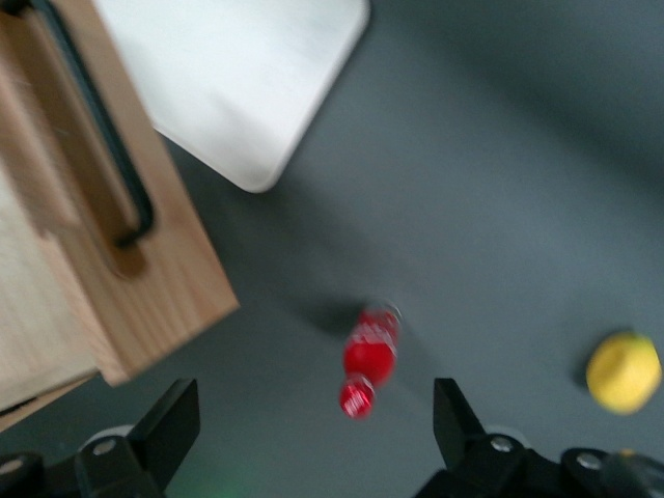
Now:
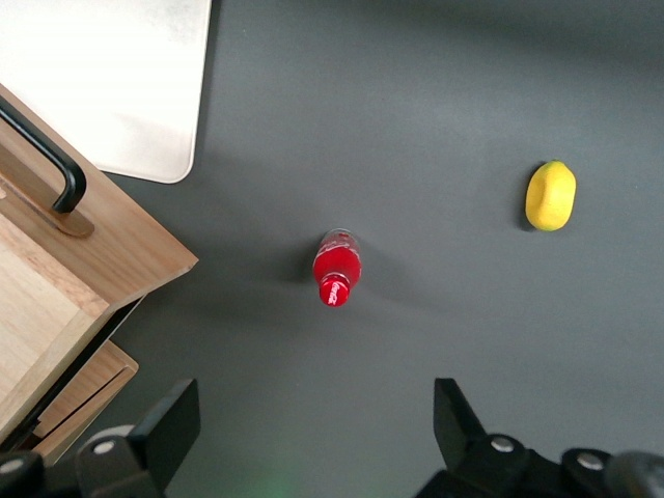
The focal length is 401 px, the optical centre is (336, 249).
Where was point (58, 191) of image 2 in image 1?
[127, 221]
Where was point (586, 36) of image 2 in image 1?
out of view
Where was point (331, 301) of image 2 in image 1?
[349, 411]
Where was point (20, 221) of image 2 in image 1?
[76, 258]
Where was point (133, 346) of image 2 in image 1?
hidden
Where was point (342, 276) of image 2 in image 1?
[369, 386]
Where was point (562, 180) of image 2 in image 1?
[644, 361]
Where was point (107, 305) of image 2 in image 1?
[122, 374]
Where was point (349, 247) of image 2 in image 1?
[389, 342]
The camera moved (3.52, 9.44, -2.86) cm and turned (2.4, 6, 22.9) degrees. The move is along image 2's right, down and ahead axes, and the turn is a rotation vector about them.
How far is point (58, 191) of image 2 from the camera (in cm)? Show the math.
Same point in image 1: (127, 221)
Lens distortion: small
Corrected for the turn = (127, 221) rotated by (-2.4, -6, -22.9) degrees = (80, 334)
Parallax in y = 334 - 191 = 143 px
Pixels from centre = 334 - 249 = 85 px
Depth = (focal length × move down - pixels from centre × move ahead) / parallax = (401 × 9.44 - 85 × (-2.86)) / 143 = (3785.44 - (-243.1)) / 143 = 4028.54 / 143 = 28.2 cm
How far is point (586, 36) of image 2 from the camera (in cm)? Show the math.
Same point in image 1: out of view, so can't triangulate
Depth ≈ 47.6 cm
